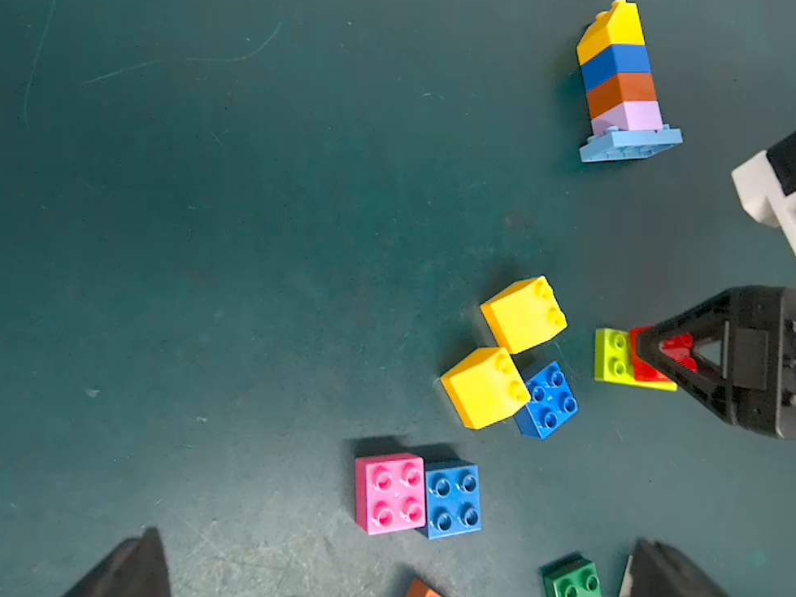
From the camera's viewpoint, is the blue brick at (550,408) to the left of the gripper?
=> no
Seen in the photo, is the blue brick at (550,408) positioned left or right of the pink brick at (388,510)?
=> right
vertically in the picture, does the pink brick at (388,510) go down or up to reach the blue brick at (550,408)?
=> up
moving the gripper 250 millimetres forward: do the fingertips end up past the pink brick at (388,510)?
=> yes
